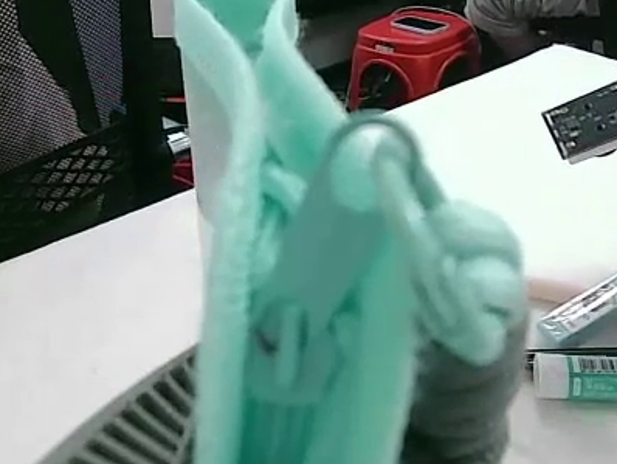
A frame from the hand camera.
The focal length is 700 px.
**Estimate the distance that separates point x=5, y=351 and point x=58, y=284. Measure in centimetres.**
The real-world distance between point x=5, y=351 and point x=58, y=284 is approximately 5.5 centimetres.

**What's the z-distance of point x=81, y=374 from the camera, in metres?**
The range from the camera to point x=81, y=374 is 0.342 metres.

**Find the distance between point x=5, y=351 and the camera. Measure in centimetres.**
From the viewpoint of this photo, point x=5, y=351 is 36.0 centimetres away.

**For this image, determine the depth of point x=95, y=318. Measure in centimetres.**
Point x=95, y=318 sits 37.5 centimetres from the camera.

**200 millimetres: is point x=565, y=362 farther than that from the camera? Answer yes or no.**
Yes

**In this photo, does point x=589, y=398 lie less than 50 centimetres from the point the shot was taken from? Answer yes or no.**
Yes

